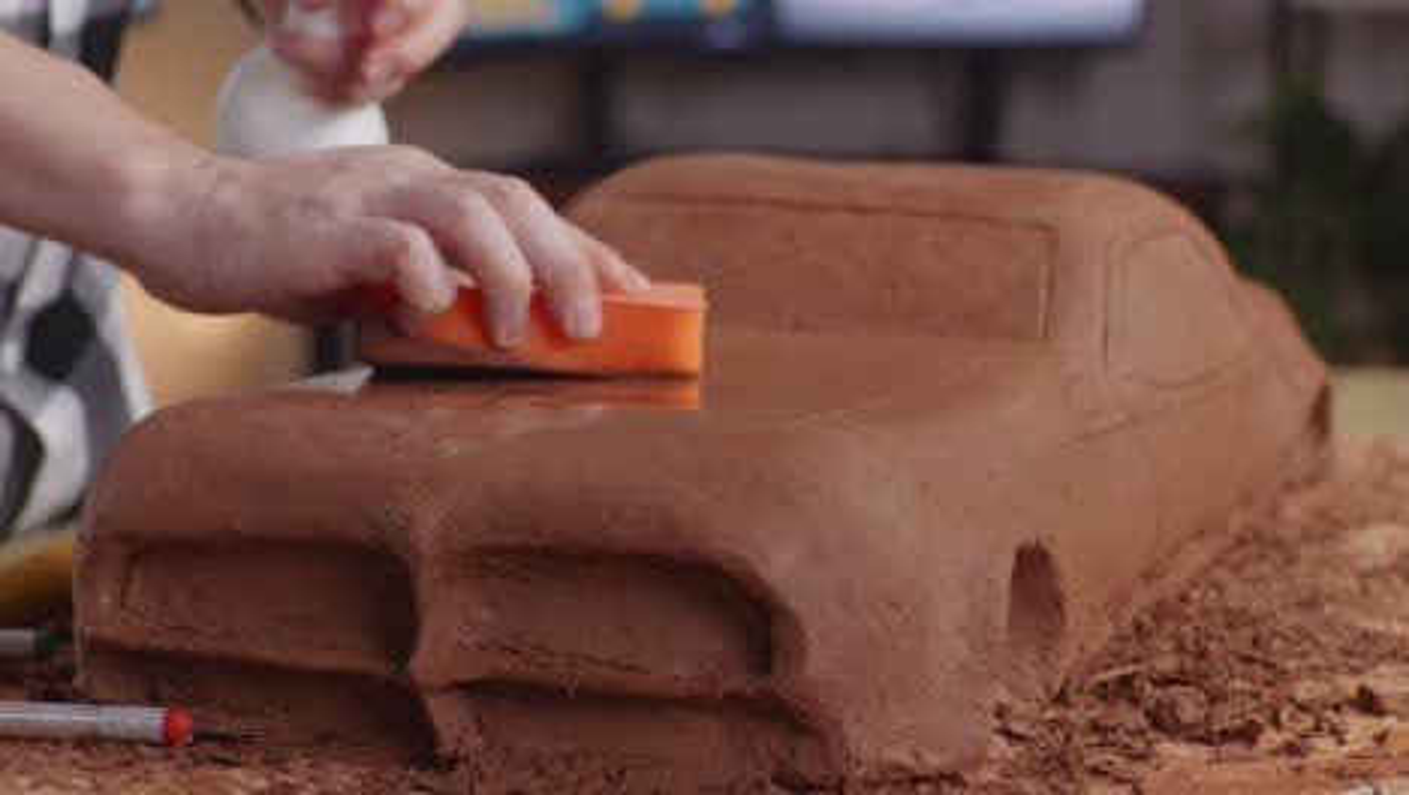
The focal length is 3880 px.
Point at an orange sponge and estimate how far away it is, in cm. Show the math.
Pixel: (546, 347)
Opposite edges: (356, 344), (702, 332)
Size in pixels = √((702 − 356)² + (344 − 332)²) = 346 px
Real size ≈ 11.0 cm
Distance from the camera = focal length × real size / size in pixels = 3880 × 11.0 / 346 = 123.4 cm
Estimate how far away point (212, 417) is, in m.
1.199
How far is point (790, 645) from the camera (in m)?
1.122
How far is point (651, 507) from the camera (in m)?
1.121
